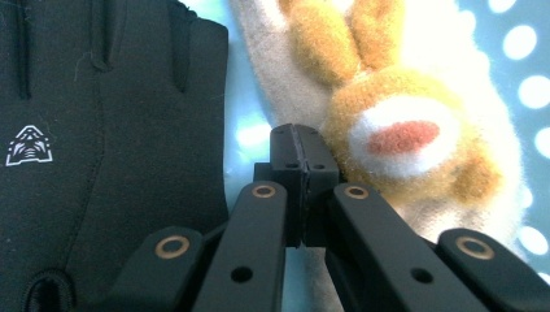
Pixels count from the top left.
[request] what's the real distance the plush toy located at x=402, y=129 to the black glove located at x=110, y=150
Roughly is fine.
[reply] I'd say 11 centimetres.
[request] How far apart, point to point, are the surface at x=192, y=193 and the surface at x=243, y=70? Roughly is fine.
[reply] roughly 6 centimetres
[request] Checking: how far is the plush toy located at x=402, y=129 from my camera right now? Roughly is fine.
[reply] Depth: 10 centimetres.
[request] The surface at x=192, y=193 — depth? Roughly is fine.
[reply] It's 12 centimetres away.
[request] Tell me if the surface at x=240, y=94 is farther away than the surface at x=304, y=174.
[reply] Yes
